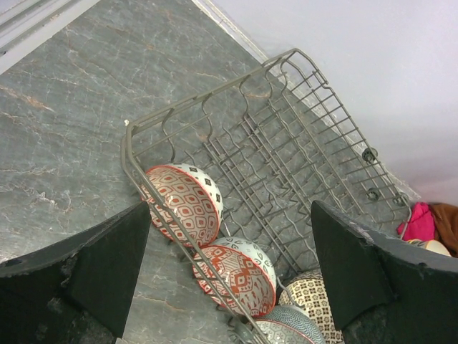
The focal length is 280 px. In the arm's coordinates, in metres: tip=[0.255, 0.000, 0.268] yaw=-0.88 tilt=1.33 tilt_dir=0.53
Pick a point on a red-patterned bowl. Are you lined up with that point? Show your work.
Red-patterned bowl: at (183, 193)
Going straight down, the gripper lands at: (119, 255)
Gap right in the picture ≈ 0.063 m
Gap up in the picture ≈ 0.080 m
Picture right, in the arm's axes = (cos(yaw), sin(yaw)) = (cos(-0.88), sin(-0.88)) = (0.637, -0.771)
Picture up, in the arm's axes = (-sin(yaw), cos(yaw)) = (0.771, 0.637)
Move = gap right × picture right + gap up × picture up = 0.063 × (0.637, -0.771) + 0.080 × (0.771, 0.637) = (0.102, 0.002) m
Target = tip + move = (0.255, 0.000) + (0.102, 0.002) = (0.357, 0.002) m
Length of the move = √(0.102² + 0.002²) = 0.102 m
Lined up (within 0.02 m)? 0.102 ≥ 0.02, so no
